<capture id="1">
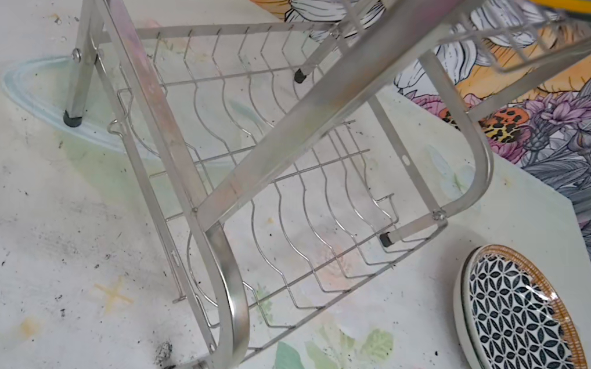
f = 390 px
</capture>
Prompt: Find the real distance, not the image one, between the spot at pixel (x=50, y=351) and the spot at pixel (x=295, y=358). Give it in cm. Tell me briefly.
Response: 21.0 centimetres

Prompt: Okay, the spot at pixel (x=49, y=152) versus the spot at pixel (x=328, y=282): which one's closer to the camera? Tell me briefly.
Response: It's the spot at pixel (x=49, y=152).

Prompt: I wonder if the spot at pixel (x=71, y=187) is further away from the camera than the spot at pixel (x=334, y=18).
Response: no

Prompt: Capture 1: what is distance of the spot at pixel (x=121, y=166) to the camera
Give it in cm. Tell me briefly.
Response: Looks like 33.4 centimetres.

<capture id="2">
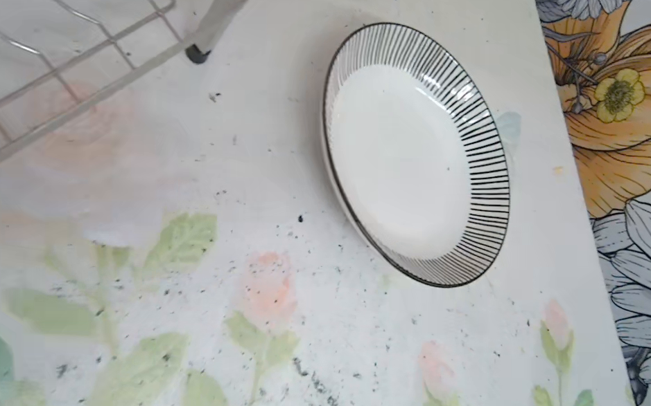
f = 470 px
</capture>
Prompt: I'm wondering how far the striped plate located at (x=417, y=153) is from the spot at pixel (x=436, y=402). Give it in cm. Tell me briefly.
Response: Around 19.3 centimetres, point to point.

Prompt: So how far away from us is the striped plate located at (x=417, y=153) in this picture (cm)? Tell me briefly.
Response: About 41.7 centimetres from the camera.

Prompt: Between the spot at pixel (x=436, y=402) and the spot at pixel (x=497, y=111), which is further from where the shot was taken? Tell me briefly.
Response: That would be the spot at pixel (x=497, y=111).

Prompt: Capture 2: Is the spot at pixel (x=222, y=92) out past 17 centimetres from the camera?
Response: yes

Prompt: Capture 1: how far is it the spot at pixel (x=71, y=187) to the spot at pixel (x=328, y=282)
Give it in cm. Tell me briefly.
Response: Close to 27.0 centimetres.

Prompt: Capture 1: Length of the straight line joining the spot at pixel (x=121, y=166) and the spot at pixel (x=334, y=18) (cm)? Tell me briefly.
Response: Roughly 38.7 centimetres in a straight line.

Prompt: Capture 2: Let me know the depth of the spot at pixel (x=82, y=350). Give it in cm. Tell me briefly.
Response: 22.9 centimetres or so.

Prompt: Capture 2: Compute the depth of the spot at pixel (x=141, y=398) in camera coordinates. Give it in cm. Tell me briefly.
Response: Approximately 24.0 centimetres.

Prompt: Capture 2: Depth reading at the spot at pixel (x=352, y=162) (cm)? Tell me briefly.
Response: Close to 37.1 centimetres.

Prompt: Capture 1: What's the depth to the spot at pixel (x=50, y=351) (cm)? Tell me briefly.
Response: About 24.4 centimetres from the camera.

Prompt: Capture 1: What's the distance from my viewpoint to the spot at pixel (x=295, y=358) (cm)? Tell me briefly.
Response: 36.3 centimetres from the camera.

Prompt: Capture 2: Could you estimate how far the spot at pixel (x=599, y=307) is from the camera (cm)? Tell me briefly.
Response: Estimated at 54.4 centimetres.

